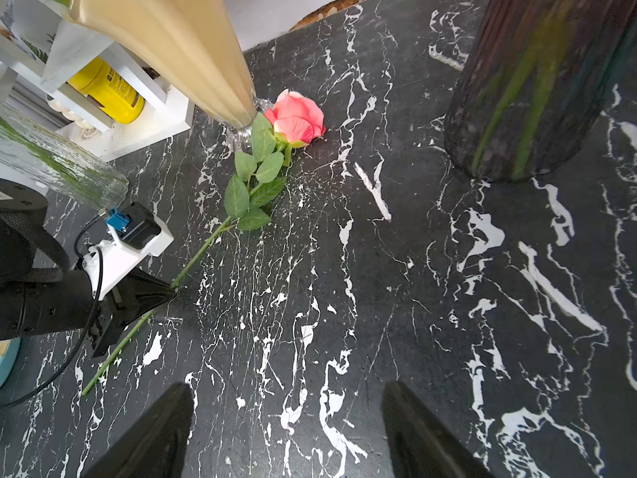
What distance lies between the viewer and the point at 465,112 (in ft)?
0.768

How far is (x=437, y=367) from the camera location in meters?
0.236

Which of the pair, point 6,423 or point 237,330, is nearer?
point 237,330

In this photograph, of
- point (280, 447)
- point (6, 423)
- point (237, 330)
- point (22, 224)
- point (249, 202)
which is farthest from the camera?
point (6, 423)

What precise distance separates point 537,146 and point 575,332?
0.132 metres

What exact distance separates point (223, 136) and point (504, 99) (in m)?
0.364

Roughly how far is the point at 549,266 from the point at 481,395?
4.34 inches

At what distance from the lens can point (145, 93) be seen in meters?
0.457

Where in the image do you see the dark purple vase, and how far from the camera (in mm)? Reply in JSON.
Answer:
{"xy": [529, 95], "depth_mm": 194}

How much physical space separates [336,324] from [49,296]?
0.283 meters

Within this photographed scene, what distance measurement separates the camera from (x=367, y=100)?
13.86 inches

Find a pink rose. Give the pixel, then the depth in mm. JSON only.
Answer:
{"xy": [297, 115], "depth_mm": 326}

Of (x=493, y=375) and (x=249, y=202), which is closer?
(x=493, y=375)

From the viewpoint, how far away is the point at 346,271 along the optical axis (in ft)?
0.942

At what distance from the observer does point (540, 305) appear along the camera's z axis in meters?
0.231

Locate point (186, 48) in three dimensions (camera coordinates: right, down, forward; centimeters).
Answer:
(-12.6, -16.8, 24.1)

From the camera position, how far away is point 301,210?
0.330 metres

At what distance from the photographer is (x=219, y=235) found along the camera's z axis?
35.8cm

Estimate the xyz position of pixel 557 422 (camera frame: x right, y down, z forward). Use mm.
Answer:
(165, 119, 206)
